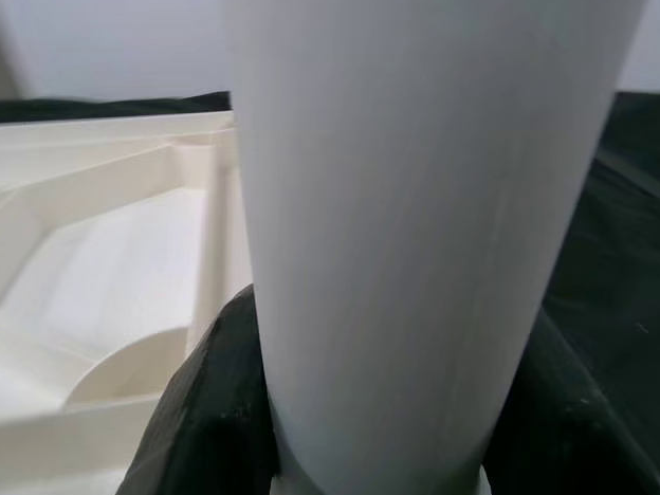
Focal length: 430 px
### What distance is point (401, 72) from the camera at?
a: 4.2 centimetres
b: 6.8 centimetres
a

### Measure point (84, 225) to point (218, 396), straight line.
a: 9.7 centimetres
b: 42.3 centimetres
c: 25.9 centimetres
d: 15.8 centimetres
c

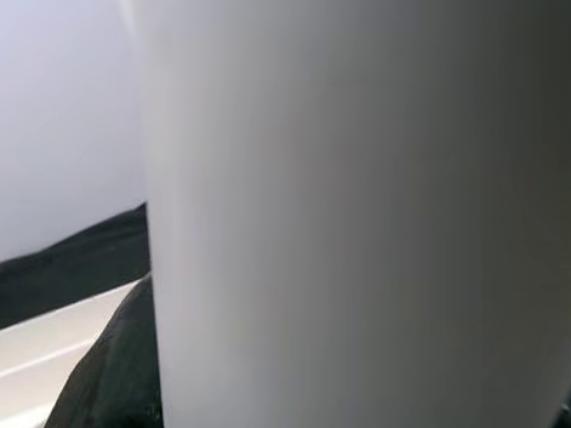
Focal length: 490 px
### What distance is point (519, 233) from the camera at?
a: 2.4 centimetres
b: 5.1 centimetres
b

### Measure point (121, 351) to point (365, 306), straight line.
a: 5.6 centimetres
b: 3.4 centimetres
b

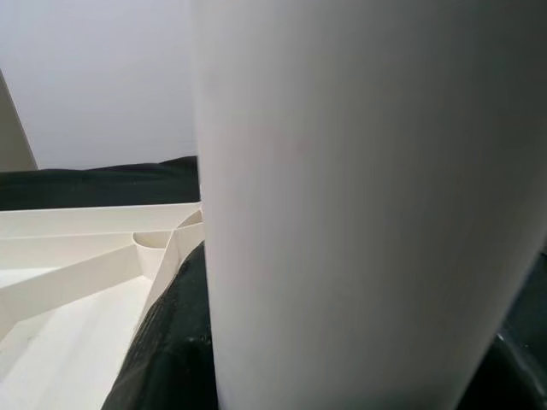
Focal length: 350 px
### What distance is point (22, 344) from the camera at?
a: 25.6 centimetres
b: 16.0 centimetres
a

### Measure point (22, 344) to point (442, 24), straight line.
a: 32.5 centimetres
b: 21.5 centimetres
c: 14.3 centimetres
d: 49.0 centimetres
a

